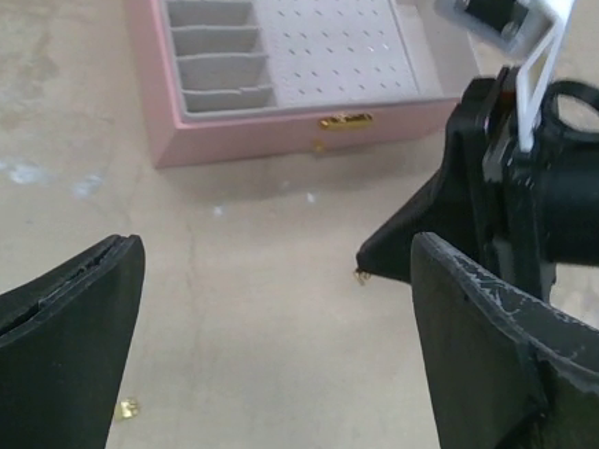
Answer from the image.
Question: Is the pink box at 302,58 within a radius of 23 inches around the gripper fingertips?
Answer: yes

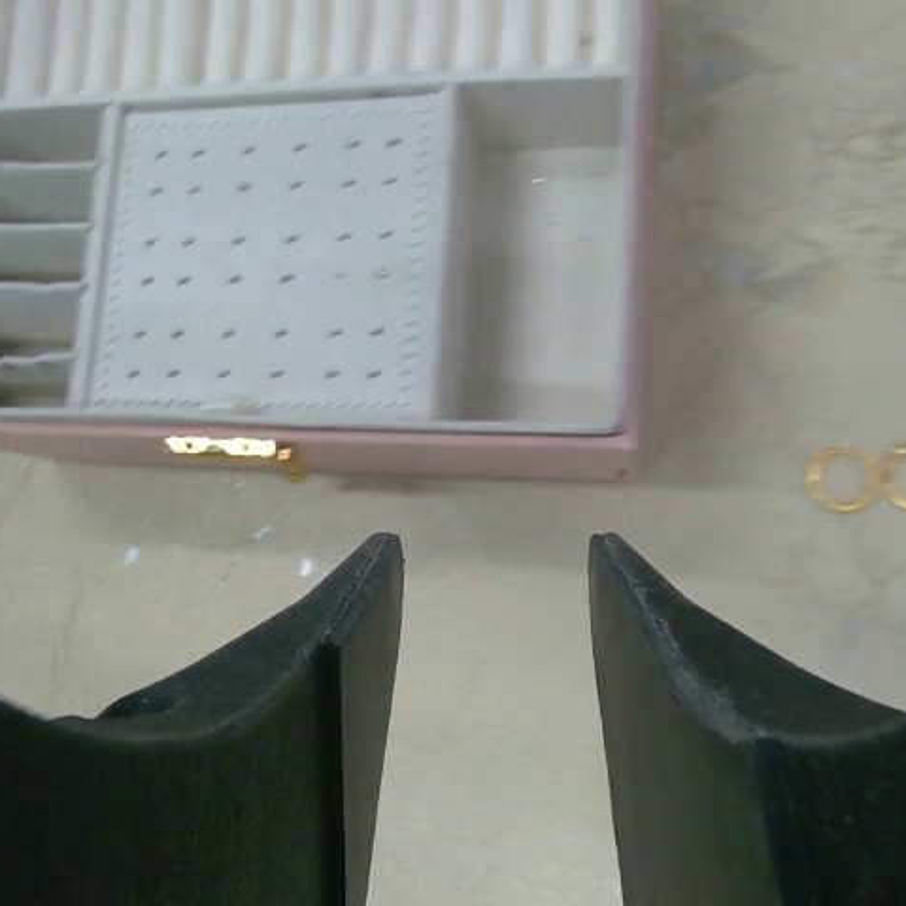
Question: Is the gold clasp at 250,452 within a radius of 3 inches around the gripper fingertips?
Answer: no

